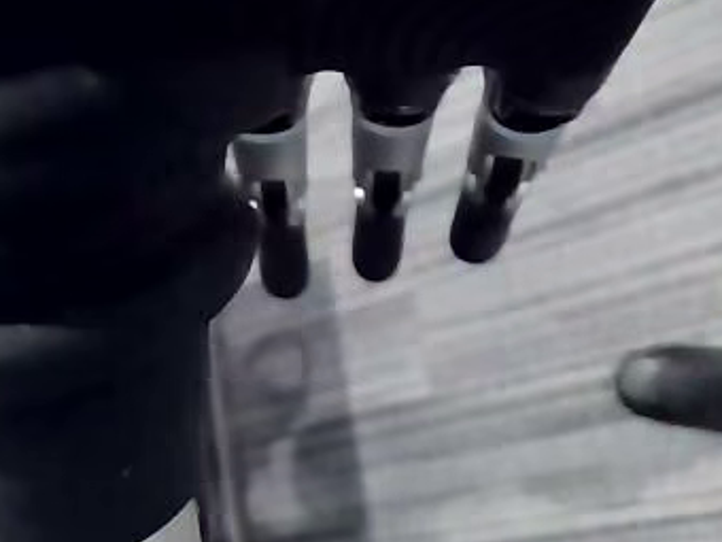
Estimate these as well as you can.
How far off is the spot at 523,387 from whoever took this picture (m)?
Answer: 0.616 m
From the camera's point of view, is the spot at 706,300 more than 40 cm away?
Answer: Yes
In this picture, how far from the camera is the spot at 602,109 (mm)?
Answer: 659 mm
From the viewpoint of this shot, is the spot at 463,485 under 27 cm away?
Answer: No
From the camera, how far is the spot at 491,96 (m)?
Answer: 0.120 m
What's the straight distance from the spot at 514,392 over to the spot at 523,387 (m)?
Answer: 0.009 m
